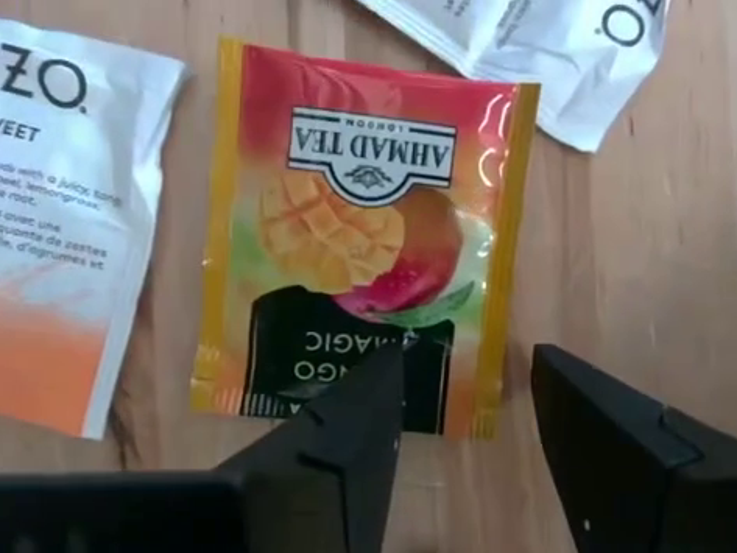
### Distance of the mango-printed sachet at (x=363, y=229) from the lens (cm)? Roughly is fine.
10

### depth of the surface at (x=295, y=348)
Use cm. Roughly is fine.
10

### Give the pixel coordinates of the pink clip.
no pink clip visible

